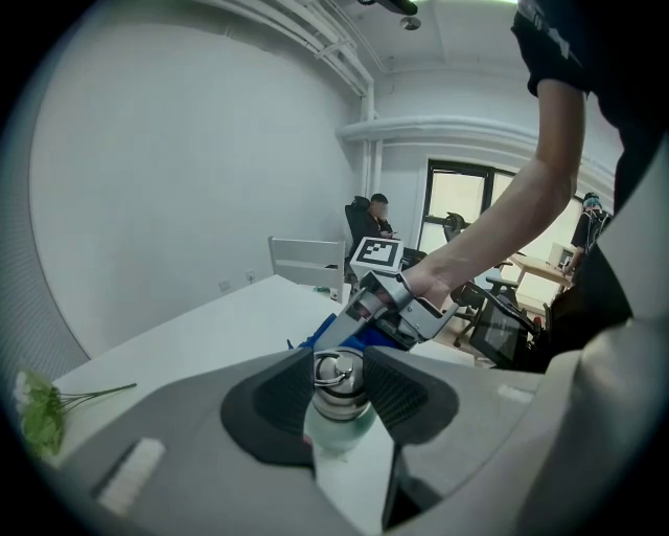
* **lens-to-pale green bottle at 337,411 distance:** 102 mm
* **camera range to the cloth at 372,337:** 199 mm
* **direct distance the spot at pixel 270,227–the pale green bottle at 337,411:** 1591 mm
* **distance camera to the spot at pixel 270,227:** 1457 mm
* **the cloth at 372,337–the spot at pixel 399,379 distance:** 132 mm
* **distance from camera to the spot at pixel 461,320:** 1379 mm
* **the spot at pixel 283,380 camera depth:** 75 mm
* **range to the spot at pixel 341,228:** 2434 mm
